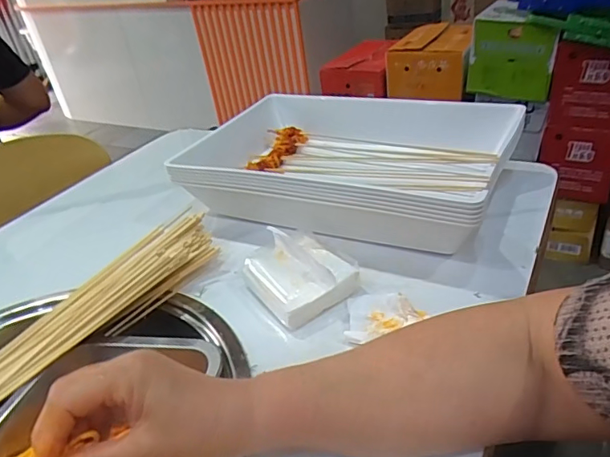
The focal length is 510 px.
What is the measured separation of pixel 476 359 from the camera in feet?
1.112

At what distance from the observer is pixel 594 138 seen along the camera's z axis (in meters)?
1.408

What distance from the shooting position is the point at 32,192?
2.970 ft

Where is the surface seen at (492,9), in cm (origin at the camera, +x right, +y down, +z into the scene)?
(58.0, -67.9, 153.8)

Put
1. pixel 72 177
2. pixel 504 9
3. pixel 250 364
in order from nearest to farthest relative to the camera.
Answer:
pixel 250 364 < pixel 72 177 < pixel 504 9

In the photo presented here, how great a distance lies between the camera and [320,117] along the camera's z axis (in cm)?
77.9

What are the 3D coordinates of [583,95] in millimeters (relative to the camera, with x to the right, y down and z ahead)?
(765, -365, 1353)

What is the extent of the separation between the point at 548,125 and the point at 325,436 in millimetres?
1344

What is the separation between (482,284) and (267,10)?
241.3 cm

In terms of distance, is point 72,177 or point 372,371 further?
point 72,177

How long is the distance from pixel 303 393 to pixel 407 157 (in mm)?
405

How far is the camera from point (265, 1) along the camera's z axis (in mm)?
2519

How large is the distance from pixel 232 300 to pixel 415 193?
0.242m

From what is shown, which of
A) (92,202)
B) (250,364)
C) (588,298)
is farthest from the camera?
(92,202)

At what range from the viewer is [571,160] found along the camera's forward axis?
4.809 ft

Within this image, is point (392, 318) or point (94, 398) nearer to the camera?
point (94, 398)

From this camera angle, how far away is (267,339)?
48.2 centimetres

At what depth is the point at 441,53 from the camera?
1.585 m

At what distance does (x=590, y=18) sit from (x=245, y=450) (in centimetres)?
140.6

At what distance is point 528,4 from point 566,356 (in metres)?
1.331

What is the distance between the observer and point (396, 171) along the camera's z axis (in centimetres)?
64.2

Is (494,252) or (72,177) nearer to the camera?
(494,252)

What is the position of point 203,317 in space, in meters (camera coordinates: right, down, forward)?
(-0.102, 0.090, 0.518)
